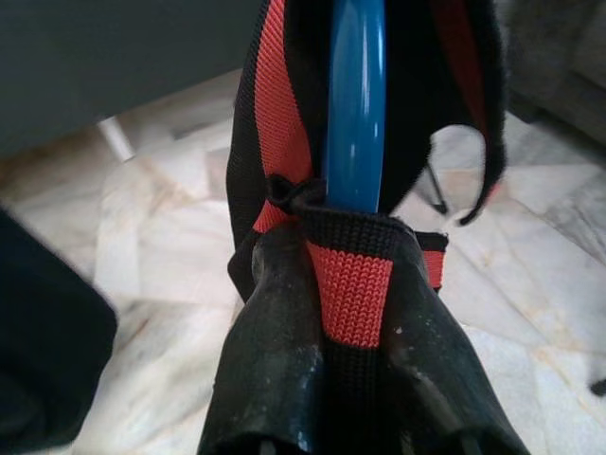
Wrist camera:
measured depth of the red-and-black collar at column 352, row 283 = 6 centimetres
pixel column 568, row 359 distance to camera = 74 centimetres
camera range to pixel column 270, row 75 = 9 centimetres
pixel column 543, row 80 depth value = 101 centimetres
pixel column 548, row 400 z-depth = 70 centimetres
